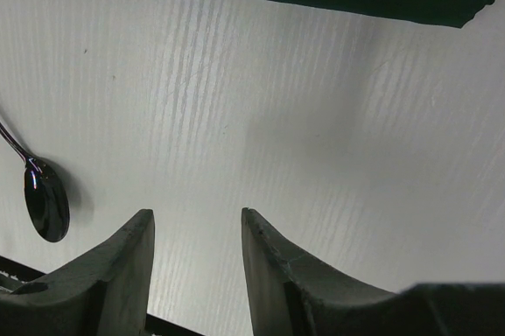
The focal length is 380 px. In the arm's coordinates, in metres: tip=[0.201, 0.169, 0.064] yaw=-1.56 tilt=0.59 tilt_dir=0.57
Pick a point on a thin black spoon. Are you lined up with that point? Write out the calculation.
Thin black spoon: at (45, 197)
Spot straight below the gripper: (234, 163)
Error right in the image ≈ -0.116 m
Error up in the image ≈ -0.032 m
Image right, in the arm's axes = (cos(yaw), sin(yaw)) = (cos(-1.56), sin(-1.56)) = (0.011, -1.000)
Image up, in the arm's axes = (-sin(yaw), cos(yaw)) = (1.000, 0.011)
Move = error right × image right + error up × image up = -0.116 × (0.011, -1.000) + (-0.032) × (1.000, 0.011) = (-0.033, 0.116) m
Goal = tip + move = (0.201, 0.169) + (-0.033, 0.116) = (0.168, 0.285) m
Distance to move = √((-0.033)² + 0.116²) = 0.121 m
Lined up (within 0.02 m)? 0.121 ≥ 0.02, so no
